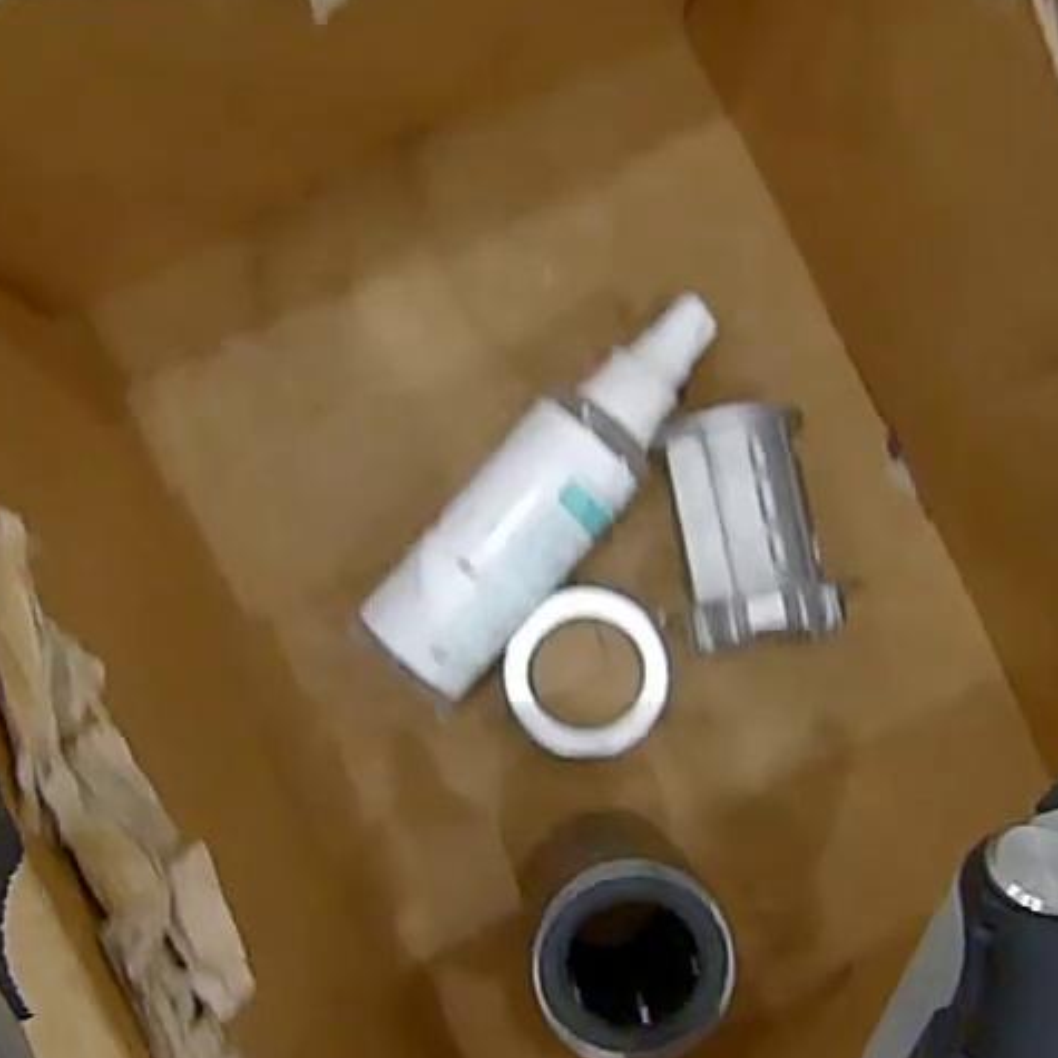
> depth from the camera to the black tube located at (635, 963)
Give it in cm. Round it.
29 centimeters
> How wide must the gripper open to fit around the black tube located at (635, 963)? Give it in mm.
51 millimeters
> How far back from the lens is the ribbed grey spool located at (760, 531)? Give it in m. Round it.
0.30 meters
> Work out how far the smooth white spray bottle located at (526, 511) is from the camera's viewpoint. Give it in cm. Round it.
30 centimeters
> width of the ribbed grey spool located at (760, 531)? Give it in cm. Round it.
4 centimeters
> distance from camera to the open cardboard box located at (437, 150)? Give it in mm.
334 millimeters
